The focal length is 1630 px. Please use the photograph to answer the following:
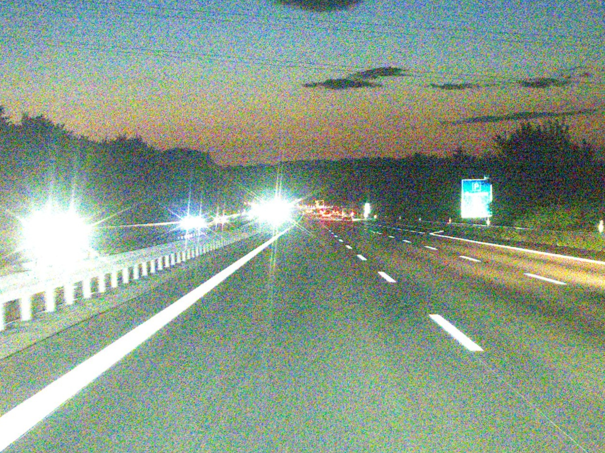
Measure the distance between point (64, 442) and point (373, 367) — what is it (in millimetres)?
5835

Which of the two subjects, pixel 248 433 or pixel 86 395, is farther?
pixel 86 395

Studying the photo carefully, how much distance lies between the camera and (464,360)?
16.9 metres

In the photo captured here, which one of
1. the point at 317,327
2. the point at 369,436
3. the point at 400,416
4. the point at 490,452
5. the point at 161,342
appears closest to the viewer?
the point at 490,452

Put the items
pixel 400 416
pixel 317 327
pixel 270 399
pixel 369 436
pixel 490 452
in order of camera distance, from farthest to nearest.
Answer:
pixel 317 327 > pixel 270 399 > pixel 400 416 > pixel 369 436 > pixel 490 452

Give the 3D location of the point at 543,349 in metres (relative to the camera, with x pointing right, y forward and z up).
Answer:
(2.74, 18.54, -1.39)

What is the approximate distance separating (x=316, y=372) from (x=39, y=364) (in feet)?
9.12

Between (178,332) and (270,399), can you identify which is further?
(178,332)

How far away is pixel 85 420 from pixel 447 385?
392cm

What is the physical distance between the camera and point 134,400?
13230 mm

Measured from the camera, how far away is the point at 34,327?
21209mm

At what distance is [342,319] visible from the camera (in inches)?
904

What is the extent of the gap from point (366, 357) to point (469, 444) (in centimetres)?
631

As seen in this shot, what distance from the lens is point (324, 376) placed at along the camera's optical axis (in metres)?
15.0

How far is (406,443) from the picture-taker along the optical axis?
10.7 metres

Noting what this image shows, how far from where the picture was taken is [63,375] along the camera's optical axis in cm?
1492

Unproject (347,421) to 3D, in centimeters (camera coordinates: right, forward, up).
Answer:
(33, 1198, -142)

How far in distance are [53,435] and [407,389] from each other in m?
4.09

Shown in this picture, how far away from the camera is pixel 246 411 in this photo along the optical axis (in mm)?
12307

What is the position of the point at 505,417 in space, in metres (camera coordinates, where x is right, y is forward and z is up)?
(1.52, 12.22, -1.43)

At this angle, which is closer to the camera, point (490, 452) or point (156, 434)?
point (490, 452)

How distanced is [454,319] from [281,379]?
346 inches

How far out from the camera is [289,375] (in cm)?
1506
